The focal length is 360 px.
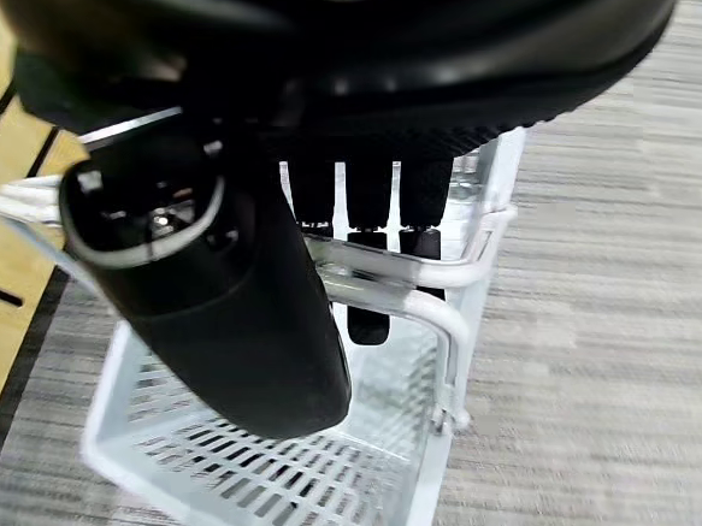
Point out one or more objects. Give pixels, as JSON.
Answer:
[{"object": "basket handle", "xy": [431, 308]}]

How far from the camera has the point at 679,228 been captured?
2.283 feet

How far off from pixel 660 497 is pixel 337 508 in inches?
20.42

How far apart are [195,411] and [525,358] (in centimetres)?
51.8

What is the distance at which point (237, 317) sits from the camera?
0.062 meters

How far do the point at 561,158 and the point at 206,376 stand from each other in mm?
885

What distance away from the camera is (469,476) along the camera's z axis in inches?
21.12

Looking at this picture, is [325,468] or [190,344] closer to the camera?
[190,344]

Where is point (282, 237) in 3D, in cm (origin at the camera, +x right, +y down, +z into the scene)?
(-1.2, -0.4, 6.4)

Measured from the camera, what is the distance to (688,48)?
0.896 meters

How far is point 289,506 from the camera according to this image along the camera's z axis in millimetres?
282

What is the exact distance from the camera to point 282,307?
0.217ft

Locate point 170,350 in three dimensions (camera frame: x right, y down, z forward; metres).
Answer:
(-0.032, 0.016, 0.064)

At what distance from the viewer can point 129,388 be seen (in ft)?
0.921

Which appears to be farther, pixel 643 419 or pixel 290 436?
pixel 643 419

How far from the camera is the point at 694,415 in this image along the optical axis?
0.556 metres

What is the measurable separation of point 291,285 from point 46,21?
48mm

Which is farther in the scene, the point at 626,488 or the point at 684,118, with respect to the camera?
the point at 684,118
